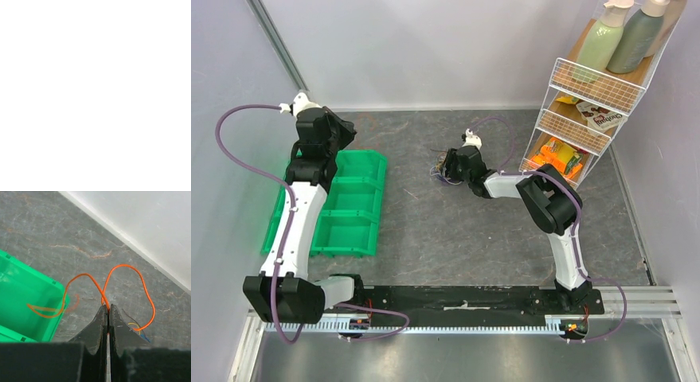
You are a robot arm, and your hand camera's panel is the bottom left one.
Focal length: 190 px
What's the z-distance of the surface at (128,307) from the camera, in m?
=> Depth: 0.534 metres.
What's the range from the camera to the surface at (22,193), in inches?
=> Its depth is about 18.1 inches.
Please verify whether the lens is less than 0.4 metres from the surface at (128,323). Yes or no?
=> No
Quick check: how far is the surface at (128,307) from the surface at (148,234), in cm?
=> Close to 23.0 centimetres.
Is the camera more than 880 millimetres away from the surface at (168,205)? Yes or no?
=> No
